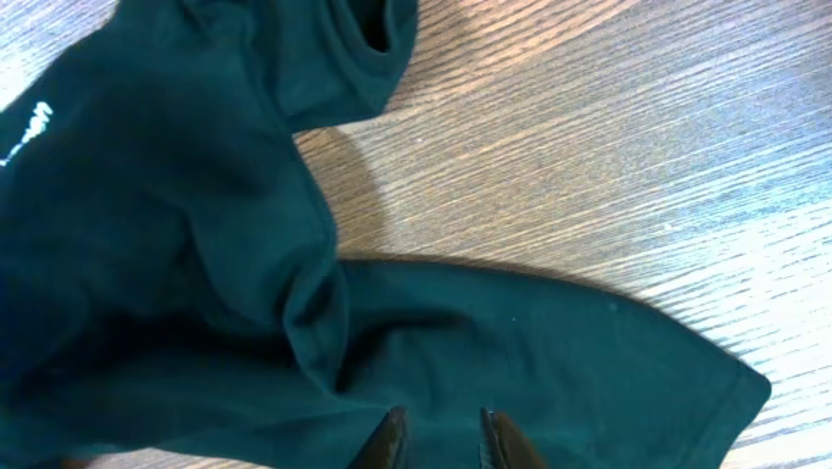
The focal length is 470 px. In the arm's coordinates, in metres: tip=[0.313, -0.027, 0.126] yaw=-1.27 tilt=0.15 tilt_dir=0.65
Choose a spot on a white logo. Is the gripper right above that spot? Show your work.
White logo: pixel (43, 110)
Where the gripper would land: (471, 249)
Offset right in the image ≈ -0.186 m
Offset up in the image ≈ 0.064 m
Image right, in the arm's axes = (cos(yaw), sin(yaw)) = (cos(-1.27), sin(-1.27)) = (0.296, -0.955)
Image up, in the arm's axes = (-sin(yaw), cos(yaw)) = (0.955, 0.296)
Move = offset right × image right + offset up × image up = -0.186 × (0.296, -0.955) + 0.064 × (0.955, 0.296) = (0.006, 0.197) m
Goal = tip + move = (0.313, -0.027) + (0.006, 0.197) = (0.319, 0.170) m
Distance to move = √(0.006² + 0.197²) = 0.197 m
Lined up (within 0.02 m)? 0.197 ≥ 0.02, so no
